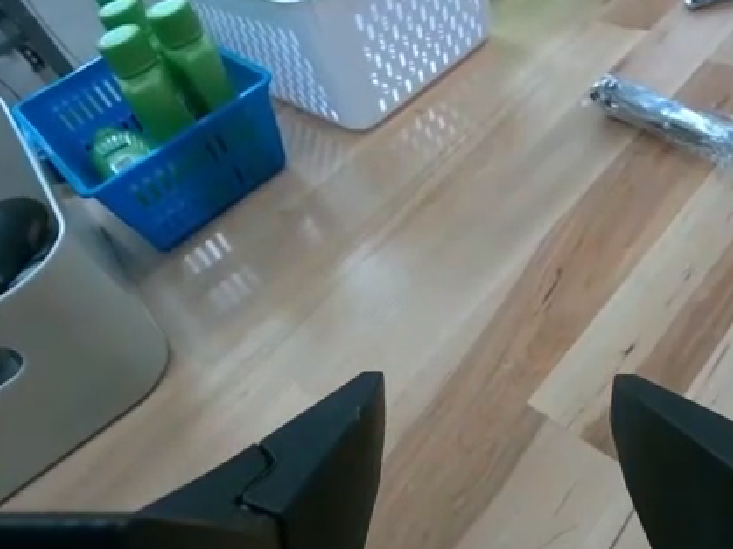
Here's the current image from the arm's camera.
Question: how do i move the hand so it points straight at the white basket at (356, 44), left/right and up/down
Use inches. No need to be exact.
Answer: left: 2 inches and up: 3 inches

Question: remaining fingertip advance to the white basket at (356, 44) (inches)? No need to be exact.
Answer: 9 inches

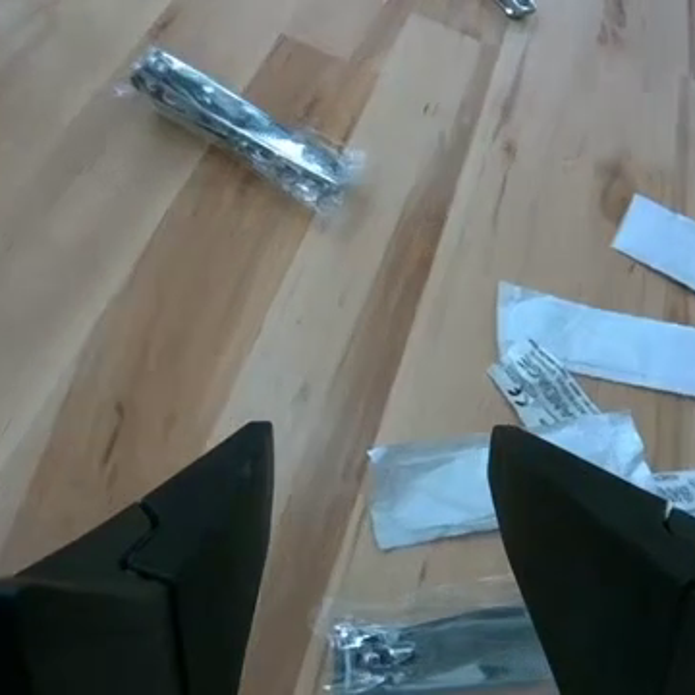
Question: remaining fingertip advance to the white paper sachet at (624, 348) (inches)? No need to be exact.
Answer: 4 inches

